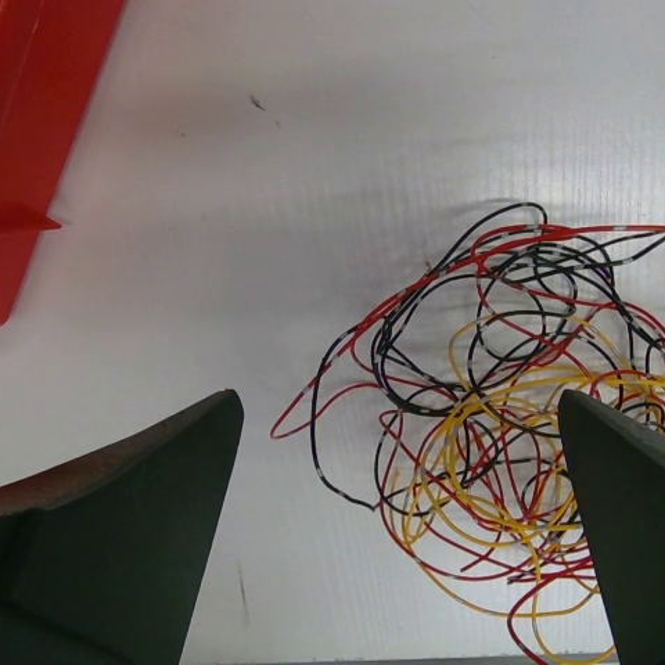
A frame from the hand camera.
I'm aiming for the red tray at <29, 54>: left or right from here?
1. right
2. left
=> 2.
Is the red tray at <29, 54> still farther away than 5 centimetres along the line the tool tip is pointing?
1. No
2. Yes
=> 2.
